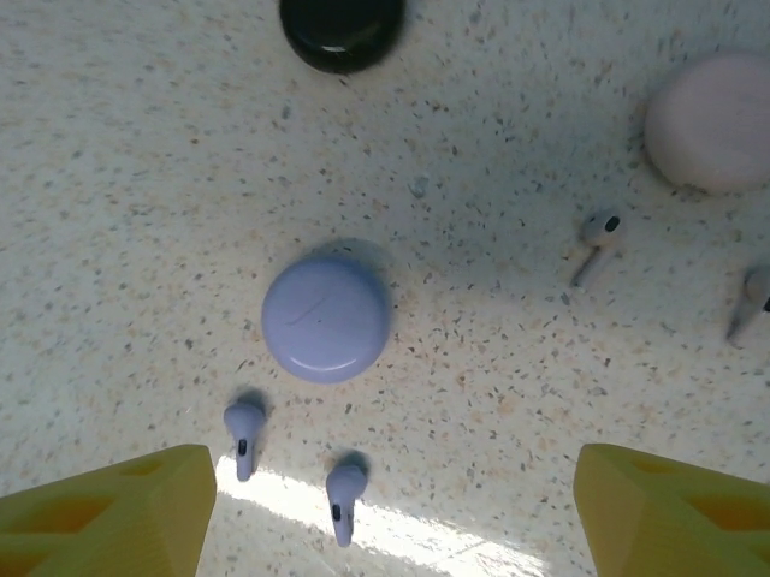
Query: Which direction, right or left, would you tug the pale pink case at (710, 120) to get it nearer the middle of the image?
Result: Left
Query: Which direction, right or left, would you tug the pale pink case at (710, 120) to get it nearer the middle of the image?
Result: Left
